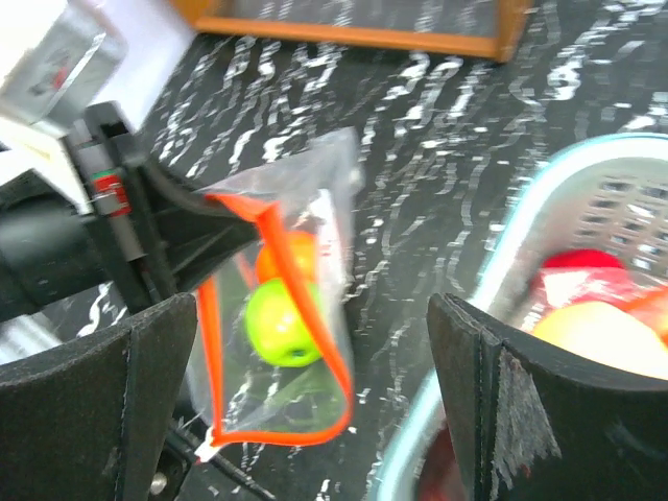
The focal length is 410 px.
Laterally, the smooth lime-green fruit lies away from the gripper tips by 36mm left.
Moving straight along its axis, the tool tip reaches the level of the smooth lime-green fruit after 80mm.
